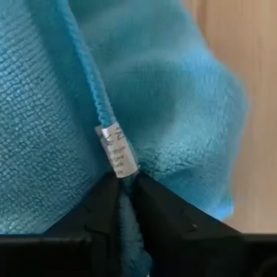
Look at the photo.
Query: Q: lateral offset of the white label at pixel [119, 150] from the end effector's fingertips.
Result: left 5 millimeters
